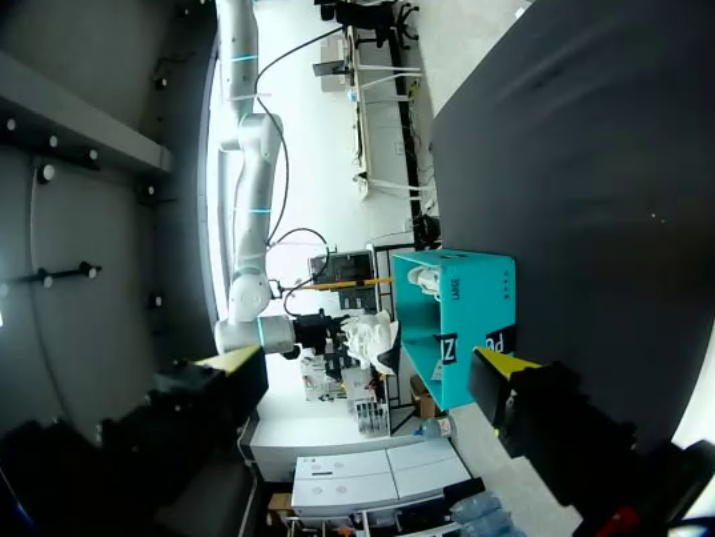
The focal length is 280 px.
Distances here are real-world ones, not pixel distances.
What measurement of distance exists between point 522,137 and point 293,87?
139.75 inches

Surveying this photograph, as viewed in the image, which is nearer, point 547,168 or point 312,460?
point 547,168

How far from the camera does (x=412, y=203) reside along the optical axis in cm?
324.4

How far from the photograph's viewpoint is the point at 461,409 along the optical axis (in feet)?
8.299

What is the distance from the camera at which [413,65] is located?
2.550 metres

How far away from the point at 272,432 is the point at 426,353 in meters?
3.487

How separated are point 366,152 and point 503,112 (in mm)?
2311

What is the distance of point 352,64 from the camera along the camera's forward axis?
2479 mm

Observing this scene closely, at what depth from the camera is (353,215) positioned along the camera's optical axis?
10.596ft

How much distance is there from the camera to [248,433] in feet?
10.406

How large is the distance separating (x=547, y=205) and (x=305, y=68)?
3.774 meters

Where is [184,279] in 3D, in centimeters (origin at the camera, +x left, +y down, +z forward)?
(209.3, 15.4, 293.1)

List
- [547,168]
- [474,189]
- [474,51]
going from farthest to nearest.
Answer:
[474,51] → [474,189] → [547,168]

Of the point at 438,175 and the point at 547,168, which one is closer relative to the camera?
the point at 547,168

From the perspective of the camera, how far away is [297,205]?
3.186m

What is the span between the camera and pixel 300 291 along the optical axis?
3211 mm

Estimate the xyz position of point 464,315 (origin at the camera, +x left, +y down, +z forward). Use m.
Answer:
(-0.184, 0.083, 0.459)

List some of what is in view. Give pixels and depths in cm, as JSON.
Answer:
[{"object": "shoebox", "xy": [458, 325], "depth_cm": 46.0}]
